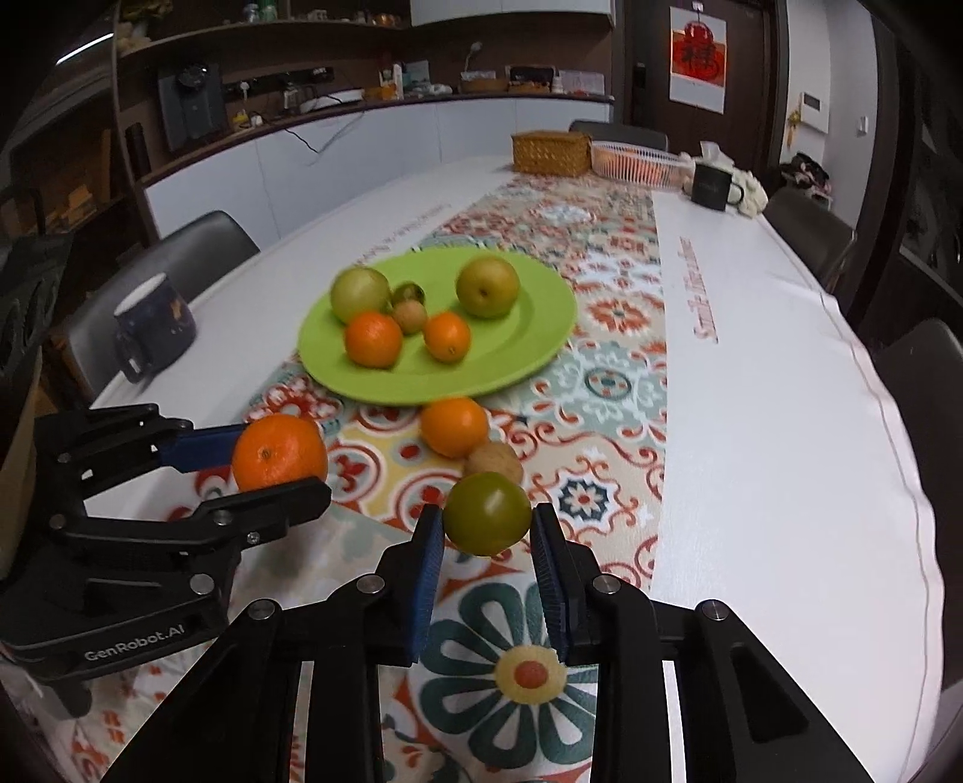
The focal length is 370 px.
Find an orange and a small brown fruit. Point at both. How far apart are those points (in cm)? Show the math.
Orange: at (278, 450), depth ~ 12.6 cm
Small brown fruit: at (493, 458), depth ~ 17.3 cm
Gap in the image plane ~ 8.3 cm
Depth gap = 17.3 - 12.6 = 4.7 cm
Distance = sqrt(gap in the image plane**2 + depth gap**2) = sqrt(8.3**2 + 4.7**2) = 9.5 cm
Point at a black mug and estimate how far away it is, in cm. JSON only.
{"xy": [710, 183], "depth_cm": 55.2}
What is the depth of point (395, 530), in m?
0.175
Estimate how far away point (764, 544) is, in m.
0.153
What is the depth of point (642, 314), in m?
0.297
